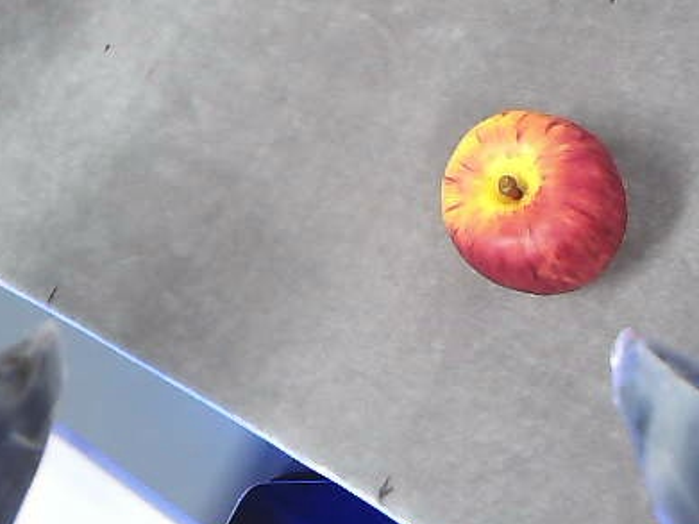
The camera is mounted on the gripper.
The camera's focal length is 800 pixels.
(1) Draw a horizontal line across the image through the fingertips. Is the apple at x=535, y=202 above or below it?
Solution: Above.
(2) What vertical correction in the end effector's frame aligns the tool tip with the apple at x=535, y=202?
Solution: Down: 3.7 centimeters.
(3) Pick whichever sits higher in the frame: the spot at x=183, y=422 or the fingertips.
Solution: The fingertips.
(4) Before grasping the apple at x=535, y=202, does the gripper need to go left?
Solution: Nope.
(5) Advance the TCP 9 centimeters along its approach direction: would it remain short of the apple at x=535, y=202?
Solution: Yep.
